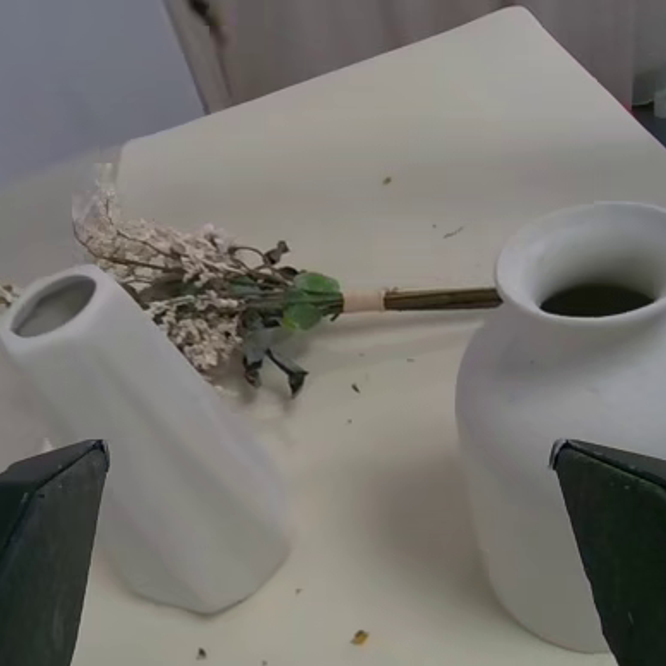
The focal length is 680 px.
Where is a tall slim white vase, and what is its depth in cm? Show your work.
Pixel: (193, 529)
Opposite edges: (27, 290), (251, 592)
Size in the image = √((251 - 27)² + (592 - 290)²) = 376 px
Physical size ≈ 14.3 cm
Depth = focal length · physical size / size in the image = 680 · 14.3 / 376 = 25.9 cm
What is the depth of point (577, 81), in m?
0.459
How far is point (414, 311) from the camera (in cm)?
35.6
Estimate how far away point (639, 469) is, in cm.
8.3
